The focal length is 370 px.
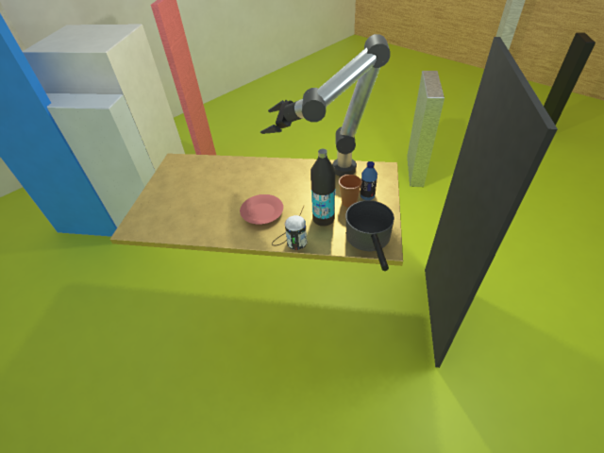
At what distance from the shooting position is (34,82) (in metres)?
1.786

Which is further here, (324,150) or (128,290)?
(128,290)

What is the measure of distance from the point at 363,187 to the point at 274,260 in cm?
100.7

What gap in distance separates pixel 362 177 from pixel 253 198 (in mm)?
453

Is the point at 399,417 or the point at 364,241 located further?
the point at 399,417

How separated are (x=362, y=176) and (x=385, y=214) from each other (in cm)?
18.5

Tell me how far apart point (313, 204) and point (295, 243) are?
0.546 feet

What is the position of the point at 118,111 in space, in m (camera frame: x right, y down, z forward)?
(-0.933, -0.583, 1.893)

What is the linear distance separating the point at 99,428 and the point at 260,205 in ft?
4.136

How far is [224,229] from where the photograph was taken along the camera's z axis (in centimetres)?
144.5

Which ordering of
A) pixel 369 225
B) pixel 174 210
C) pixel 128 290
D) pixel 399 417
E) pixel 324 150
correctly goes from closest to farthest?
pixel 324 150, pixel 369 225, pixel 174 210, pixel 399 417, pixel 128 290

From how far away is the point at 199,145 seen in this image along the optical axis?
9.042 ft

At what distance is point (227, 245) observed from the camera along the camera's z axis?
1385 millimetres

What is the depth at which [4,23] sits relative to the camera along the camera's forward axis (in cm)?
161.8

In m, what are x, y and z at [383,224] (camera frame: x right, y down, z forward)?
(0.310, -0.009, 1.414)

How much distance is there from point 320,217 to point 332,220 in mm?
58

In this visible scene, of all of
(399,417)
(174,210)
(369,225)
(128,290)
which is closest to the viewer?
(369,225)

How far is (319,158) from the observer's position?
1246mm

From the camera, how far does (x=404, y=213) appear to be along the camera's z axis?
2.548 meters

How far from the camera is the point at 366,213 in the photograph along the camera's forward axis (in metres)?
1.422

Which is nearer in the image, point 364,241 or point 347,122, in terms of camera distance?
point 364,241

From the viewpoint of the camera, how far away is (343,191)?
1.438 metres

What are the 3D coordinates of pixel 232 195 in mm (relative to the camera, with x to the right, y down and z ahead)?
(-295, -130, 1585)
